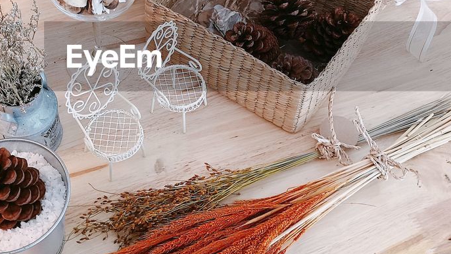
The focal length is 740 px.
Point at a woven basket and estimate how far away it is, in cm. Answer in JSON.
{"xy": [248, 67], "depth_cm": 76.6}
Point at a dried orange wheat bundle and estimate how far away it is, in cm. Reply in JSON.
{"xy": [248, 241], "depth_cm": 66.8}
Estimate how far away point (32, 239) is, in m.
0.645
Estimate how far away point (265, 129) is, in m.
0.798
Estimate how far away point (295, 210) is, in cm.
70.0
